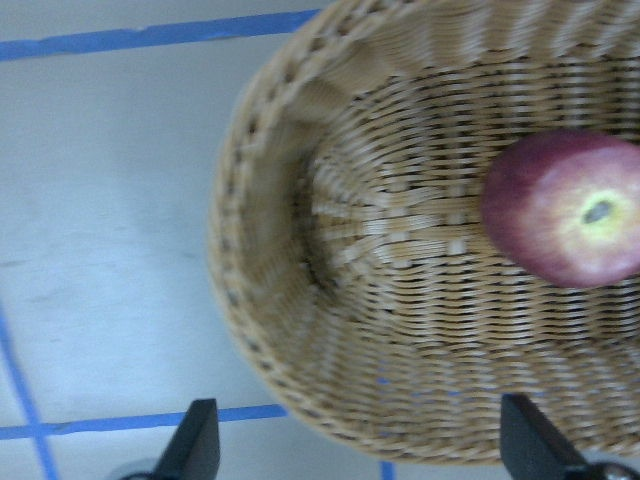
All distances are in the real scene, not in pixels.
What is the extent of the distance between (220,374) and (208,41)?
7.94 inches

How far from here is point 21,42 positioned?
246 mm

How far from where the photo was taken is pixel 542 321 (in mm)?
282

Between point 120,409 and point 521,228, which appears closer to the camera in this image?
point 521,228

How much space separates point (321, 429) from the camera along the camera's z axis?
23.8 cm

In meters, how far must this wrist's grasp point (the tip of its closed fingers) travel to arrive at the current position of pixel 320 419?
0.08

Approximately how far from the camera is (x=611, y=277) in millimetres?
207

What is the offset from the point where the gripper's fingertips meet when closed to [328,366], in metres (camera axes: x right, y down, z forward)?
(-0.008, 0.011, 0.094)

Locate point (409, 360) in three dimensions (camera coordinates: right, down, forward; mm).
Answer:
(53, 73, 280)

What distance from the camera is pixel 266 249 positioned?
23.5cm

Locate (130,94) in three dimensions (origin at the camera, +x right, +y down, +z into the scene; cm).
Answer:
(-10.5, -8.0, 25.4)

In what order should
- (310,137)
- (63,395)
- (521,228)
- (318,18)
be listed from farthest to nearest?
(63,395) → (310,137) → (521,228) → (318,18)

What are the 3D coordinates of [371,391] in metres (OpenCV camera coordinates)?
(0.028, 0.085, 0.261)

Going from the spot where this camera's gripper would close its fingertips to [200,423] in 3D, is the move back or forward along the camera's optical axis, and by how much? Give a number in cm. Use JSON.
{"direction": "back", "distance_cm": 3.2}

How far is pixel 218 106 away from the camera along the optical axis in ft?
0.84

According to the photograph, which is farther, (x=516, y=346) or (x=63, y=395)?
(x=63, y=395)

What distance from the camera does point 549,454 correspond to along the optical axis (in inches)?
4.45

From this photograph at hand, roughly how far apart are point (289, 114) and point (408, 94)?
76mm

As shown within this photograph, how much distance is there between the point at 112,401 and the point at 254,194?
19.5cm

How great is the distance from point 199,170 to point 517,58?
0.599ft

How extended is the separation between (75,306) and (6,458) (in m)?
0.13

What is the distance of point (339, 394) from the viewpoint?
9.74 inches

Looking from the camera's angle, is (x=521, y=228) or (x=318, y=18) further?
(x=521, y=228)

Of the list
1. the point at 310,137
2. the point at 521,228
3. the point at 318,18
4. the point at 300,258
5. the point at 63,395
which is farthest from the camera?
the point at 63,395

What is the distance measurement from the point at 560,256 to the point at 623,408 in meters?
0.12

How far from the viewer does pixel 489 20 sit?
206 millimetres

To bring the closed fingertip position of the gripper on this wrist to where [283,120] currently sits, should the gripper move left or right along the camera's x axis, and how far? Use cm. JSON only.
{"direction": "left", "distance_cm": 2.8}
